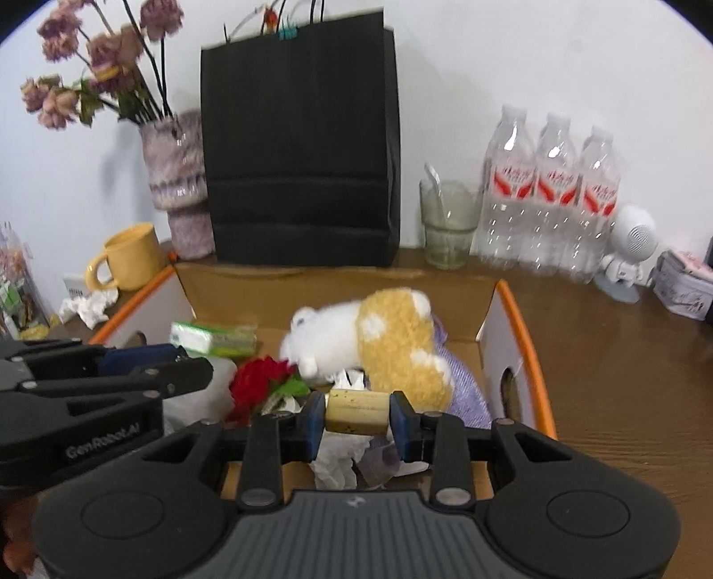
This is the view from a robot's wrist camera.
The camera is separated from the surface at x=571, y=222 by 0.355 metres.
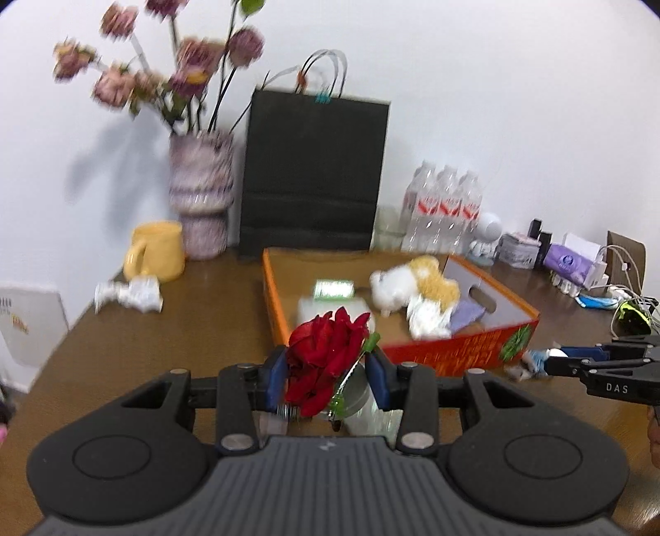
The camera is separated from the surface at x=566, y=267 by 0.602 metres.
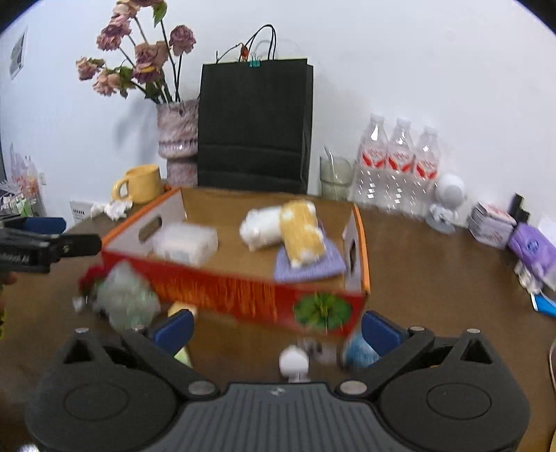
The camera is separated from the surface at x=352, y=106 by 0.511 metres.
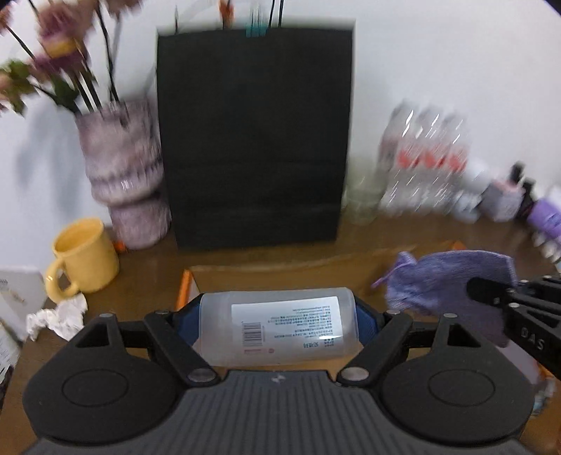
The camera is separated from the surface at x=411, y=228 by 0.443 metres.
